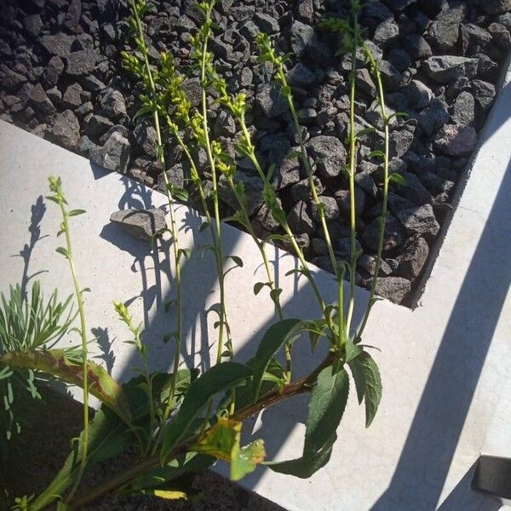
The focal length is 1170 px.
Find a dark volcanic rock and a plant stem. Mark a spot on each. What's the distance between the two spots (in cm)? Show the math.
Dark volcanic rock: at (140, 222), depth ≈ 106.3 cm
Plant stem: at (215, 197), depth ≈ 101.2 cm
Difference across the image ≈ 7.3 cm
Depth difference = 106.3 − 101.2 = 5.1 cm
Total distance = √(difference across the image² + depth difference²) = √(7.3² + 5.1²) = 8.9 cm
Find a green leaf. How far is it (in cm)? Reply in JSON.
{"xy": [320, 423], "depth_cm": 86.8}
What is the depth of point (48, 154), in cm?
110.7
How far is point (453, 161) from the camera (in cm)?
113.6
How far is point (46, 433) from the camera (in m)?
1.05
